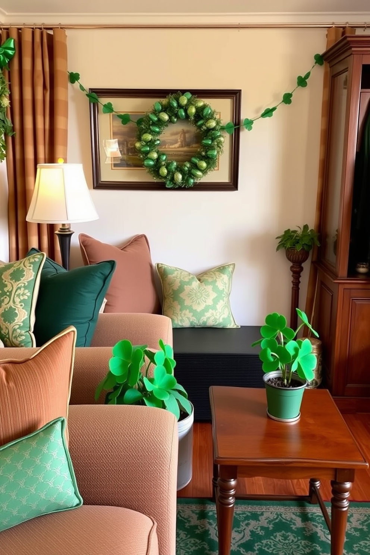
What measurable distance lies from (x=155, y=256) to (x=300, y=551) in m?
1.87

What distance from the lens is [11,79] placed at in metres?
2.83

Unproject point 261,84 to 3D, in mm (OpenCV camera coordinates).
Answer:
(452, -1146, 2908)

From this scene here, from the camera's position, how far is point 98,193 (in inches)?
120

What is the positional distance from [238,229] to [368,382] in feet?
3.88

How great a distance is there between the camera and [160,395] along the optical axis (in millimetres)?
1654

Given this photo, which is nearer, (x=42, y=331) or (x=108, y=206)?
(x=42, y=331)

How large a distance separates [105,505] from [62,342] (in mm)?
470

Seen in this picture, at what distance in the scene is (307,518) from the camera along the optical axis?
6.52ft

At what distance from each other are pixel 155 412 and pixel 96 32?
2.33 metres

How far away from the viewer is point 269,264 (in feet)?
10.3

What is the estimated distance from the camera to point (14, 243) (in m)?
3.00

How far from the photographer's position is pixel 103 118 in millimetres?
2953

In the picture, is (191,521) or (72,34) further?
(72,34)

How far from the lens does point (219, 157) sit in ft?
9.76

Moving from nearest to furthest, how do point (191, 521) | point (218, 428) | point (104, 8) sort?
point (218, 428) < point (191, 521) < point (104, 8)

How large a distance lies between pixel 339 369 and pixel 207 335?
0.77 meters

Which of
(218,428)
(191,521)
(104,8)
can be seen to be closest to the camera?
(218,428)

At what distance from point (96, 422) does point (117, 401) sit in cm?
28

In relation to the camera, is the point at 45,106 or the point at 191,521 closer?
the point at 191,521

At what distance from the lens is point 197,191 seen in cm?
304

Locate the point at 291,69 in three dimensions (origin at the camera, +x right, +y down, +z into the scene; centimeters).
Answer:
(63, -123, 290)

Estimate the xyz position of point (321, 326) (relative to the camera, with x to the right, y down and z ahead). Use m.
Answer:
(0.85, 0.31, 3.07)
